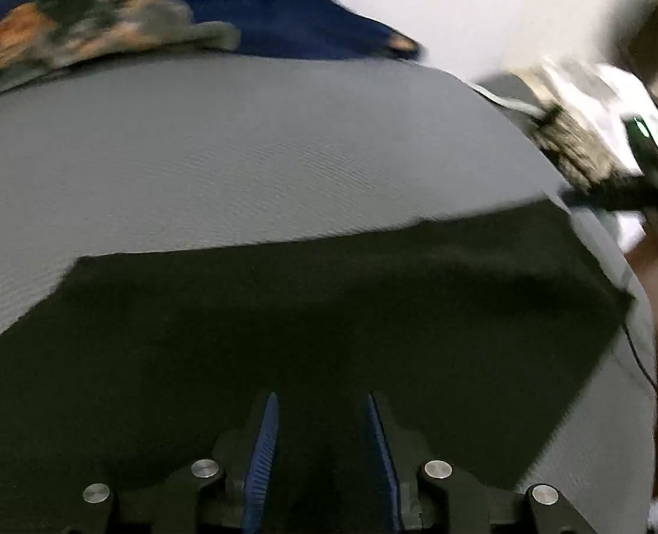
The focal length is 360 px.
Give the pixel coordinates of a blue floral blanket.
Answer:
(93, 18)

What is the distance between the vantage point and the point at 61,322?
5.48 inches

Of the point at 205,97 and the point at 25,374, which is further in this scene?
the point at 205,97

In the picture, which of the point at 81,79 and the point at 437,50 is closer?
the point at 81,79

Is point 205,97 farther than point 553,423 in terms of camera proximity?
Yes

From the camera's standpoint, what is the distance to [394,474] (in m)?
0.07

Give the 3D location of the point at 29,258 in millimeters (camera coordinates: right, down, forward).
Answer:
(-172, -10, 157)

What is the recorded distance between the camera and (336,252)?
0.23m

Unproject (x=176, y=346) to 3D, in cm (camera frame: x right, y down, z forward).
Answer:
(-7.1, 3.6, 15.6)

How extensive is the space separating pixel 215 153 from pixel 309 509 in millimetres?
239

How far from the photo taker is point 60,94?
0.25 meters

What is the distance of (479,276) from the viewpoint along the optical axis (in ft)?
0.83

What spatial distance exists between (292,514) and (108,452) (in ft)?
0.27

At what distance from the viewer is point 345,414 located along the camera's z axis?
0.16 meters

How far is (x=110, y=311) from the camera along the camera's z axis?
153mm

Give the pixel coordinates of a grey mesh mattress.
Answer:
[199, 154]

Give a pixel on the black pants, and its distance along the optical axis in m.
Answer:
(293,319), 0.185 m

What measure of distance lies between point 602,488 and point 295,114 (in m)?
0.42

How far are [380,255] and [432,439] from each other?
0.12 metres

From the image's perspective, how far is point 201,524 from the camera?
56 mm
